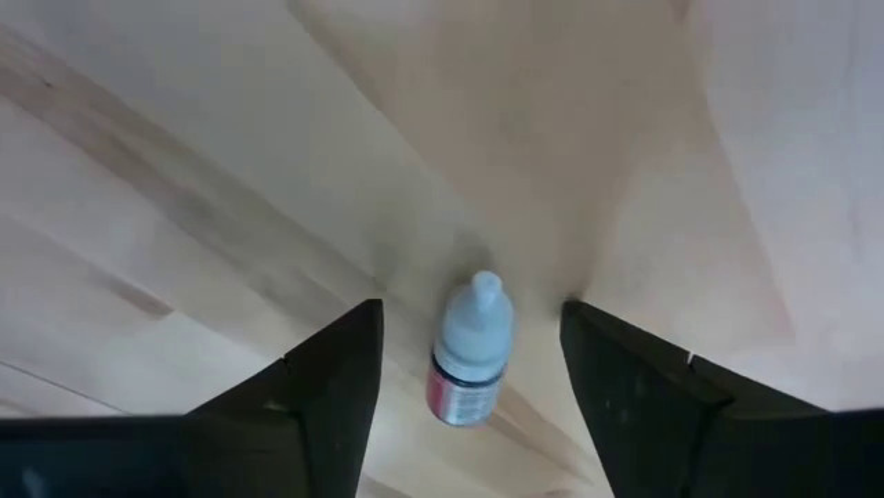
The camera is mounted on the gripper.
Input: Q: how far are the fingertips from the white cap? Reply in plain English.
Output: From the fingertips, the distance to the white cap comes to 0.7 cm.
